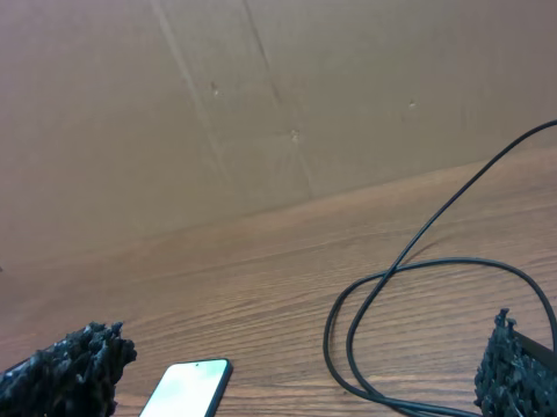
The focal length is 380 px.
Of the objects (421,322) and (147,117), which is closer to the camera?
(421,322)

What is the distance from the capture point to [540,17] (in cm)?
45.7

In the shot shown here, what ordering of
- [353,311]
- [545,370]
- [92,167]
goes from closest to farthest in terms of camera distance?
[545,370]
[353,311]
[92,167]

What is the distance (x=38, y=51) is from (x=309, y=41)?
1.537 feet

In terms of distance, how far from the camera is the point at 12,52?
679mm

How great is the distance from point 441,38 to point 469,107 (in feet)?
0.346

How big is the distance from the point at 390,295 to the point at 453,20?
0.380m

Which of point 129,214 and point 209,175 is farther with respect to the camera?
point 129,214

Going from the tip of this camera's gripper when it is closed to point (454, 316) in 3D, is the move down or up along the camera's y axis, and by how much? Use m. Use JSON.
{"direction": "down", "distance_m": 0.060}

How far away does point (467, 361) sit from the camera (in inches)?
10.85

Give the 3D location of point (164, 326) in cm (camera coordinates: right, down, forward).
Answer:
(-14.0, 14.5, 47.5)

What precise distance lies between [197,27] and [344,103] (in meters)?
0.250

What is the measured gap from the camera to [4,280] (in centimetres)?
88.0

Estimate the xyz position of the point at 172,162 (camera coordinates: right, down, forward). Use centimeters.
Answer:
(-19.2, -8.4, 70.1)

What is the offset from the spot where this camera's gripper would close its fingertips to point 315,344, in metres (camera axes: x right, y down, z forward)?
(0.028, 0.094, 0.258)

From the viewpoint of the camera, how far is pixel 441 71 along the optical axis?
51.7cm

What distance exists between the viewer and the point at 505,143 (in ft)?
1.757

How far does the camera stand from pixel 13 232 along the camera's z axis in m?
0.895

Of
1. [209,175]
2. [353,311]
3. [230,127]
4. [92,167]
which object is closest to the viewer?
[353,311]

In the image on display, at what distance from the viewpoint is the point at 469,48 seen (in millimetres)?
495

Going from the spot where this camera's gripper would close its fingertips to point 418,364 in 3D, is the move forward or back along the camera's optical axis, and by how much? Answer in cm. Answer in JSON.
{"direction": "forward", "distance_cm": 19.7}

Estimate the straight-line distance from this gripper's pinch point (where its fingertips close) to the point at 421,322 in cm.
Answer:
27.0

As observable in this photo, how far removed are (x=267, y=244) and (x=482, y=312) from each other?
0.322 meters

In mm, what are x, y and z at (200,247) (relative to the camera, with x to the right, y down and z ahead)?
(-131, 66, 649)

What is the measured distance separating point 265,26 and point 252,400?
0.488 m

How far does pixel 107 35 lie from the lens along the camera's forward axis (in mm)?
620

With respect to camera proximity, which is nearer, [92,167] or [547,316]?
[547,316]
